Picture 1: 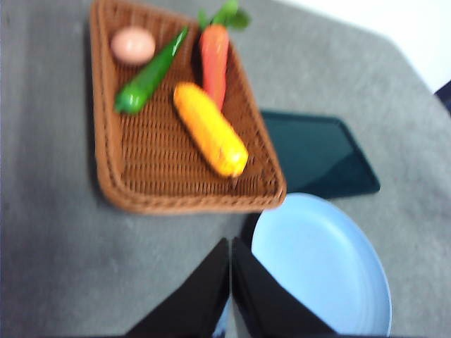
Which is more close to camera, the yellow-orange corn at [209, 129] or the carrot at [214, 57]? the yellow-orange corn
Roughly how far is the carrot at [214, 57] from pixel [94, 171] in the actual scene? 0.218 m
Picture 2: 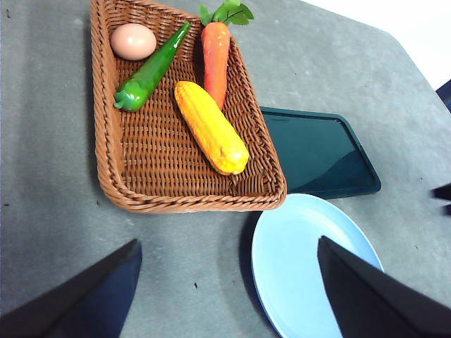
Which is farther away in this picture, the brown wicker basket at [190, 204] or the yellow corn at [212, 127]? the yellow corn
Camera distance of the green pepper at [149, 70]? 0.387 m
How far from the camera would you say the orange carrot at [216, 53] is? 0.429 m
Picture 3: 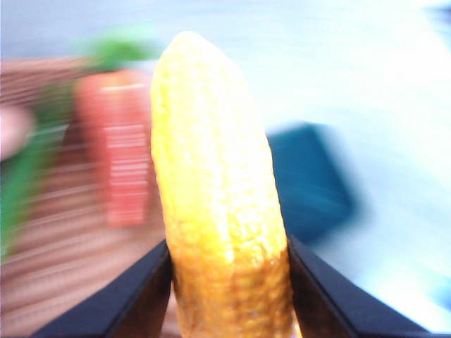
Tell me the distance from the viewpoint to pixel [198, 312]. 0.093 m
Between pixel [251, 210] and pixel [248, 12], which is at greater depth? pixel [248, 12]
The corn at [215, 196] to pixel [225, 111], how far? 0.028 m
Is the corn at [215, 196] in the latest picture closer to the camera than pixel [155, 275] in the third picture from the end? yes
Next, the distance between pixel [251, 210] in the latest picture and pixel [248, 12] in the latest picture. 0.492 m
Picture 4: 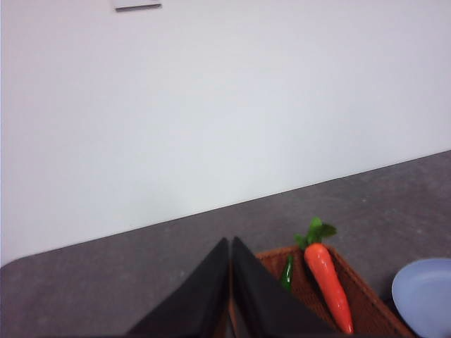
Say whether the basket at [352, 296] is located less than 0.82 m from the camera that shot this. yes
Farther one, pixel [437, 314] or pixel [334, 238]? pixel [334, 238]
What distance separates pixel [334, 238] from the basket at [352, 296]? 0.205 m
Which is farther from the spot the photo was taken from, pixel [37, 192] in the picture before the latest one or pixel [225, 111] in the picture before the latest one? pixel [37, 192] in the picture before the latest one
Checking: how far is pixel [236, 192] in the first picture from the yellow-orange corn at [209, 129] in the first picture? 0.081 m
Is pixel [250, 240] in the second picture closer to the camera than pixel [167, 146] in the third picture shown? no
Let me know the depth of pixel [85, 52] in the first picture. 0.415 m
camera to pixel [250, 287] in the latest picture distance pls 0.084 m
